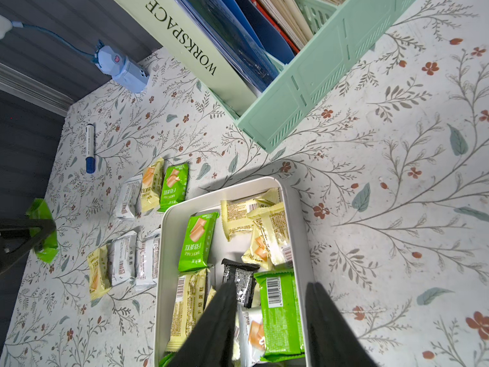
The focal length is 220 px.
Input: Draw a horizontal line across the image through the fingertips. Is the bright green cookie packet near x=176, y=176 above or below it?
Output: above
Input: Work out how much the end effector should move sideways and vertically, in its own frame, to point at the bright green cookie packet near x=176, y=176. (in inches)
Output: left 7 inches, down 4 inches
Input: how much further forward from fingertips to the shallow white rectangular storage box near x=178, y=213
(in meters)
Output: 0.19 meters
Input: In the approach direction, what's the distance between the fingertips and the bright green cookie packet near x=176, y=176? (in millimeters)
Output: 273 millimeters
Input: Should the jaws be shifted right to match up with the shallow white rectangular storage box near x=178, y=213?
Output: no
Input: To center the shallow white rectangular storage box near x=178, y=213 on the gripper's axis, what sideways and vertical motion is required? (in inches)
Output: left 6 inches, down 4 inches
